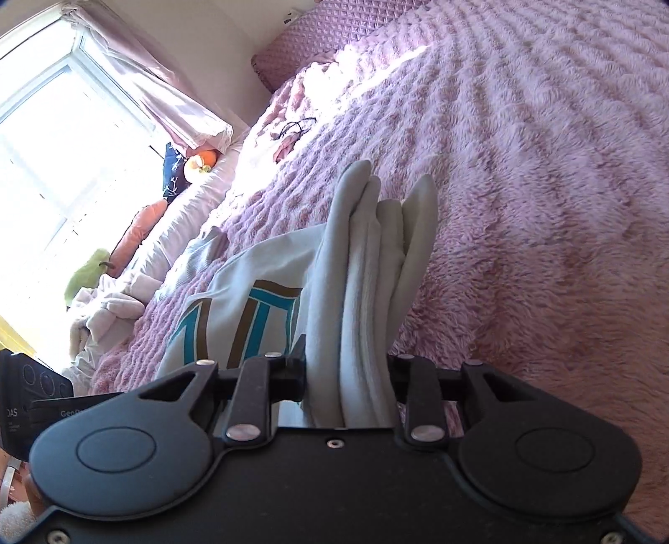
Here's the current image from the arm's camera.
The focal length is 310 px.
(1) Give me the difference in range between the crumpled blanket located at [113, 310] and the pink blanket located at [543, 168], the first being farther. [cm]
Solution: 65.4 centimetres
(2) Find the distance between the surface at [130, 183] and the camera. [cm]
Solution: 169.1 centimetres
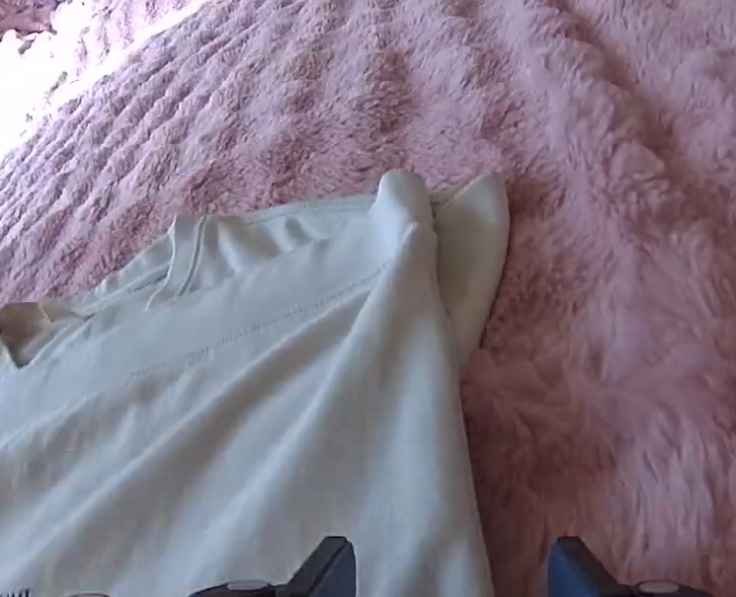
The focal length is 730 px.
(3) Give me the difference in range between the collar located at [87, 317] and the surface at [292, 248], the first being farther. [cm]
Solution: 6.6 centimetres
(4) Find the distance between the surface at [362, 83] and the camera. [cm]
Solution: 49.8 centimetres
